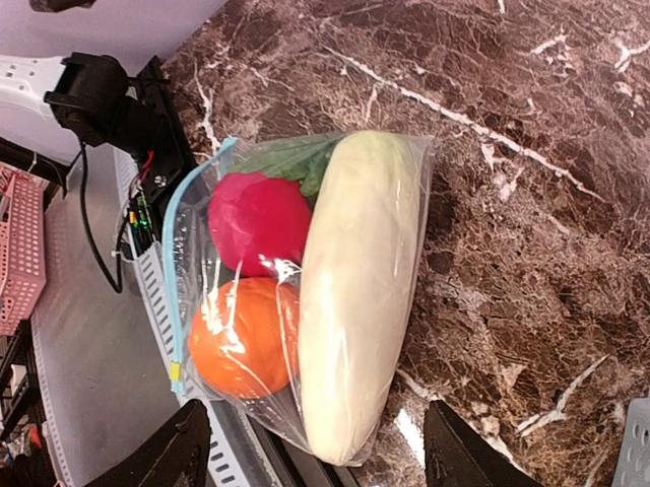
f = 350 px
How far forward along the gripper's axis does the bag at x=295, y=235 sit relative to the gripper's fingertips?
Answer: The bag: 0.127m.
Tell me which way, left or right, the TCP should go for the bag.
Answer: Confirmed: left.
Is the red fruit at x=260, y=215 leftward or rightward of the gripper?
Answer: Hmm, left.
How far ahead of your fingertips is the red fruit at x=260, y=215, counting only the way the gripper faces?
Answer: 0.129m more.
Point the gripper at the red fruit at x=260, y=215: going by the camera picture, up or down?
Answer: Up, toward the red fruit at x=260, y=215.
